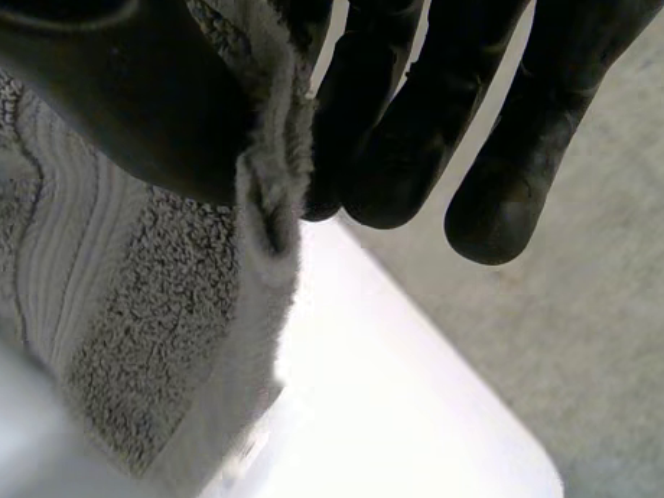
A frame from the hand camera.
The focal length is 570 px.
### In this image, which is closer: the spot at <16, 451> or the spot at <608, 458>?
The spot at <16, 451>

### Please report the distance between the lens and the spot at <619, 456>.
~69 centimetres

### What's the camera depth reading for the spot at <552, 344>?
~69 centimetres

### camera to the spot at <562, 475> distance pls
~72 centimetres

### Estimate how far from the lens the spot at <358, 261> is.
~71 centimetres

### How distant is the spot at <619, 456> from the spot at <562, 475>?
~7 centimetres

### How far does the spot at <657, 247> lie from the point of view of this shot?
~63 centimetres

